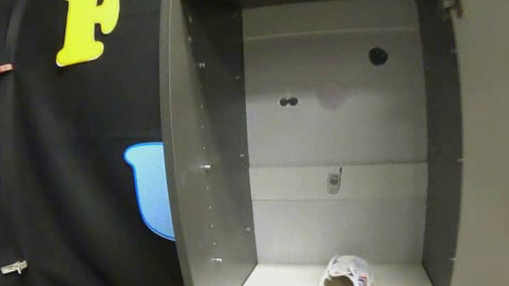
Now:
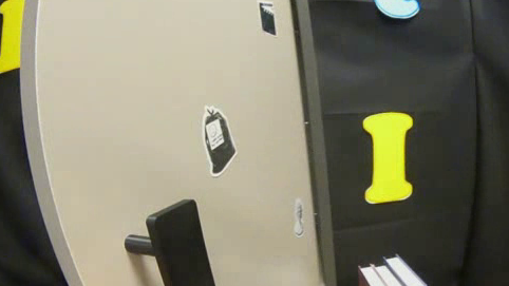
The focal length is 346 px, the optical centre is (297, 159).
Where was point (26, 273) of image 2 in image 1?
[74, 281]
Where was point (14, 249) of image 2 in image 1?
[63, 255]
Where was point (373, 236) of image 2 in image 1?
hidden
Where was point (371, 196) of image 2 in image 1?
hidden
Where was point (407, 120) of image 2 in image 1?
hidden
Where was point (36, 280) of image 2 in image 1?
out of view
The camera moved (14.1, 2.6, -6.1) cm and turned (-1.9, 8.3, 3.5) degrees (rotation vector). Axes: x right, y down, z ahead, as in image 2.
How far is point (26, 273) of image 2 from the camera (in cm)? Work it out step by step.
Same point in image 1: (74, 281)
Lens distortion: too large to triangulate
Estimated depth ≈ 80.5 cm
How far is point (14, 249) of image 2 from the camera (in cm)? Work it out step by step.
Same point in image 1: (63, 255)
Lens distortion: too large to triangulate
Estimated depth ≈ 79.4 cm
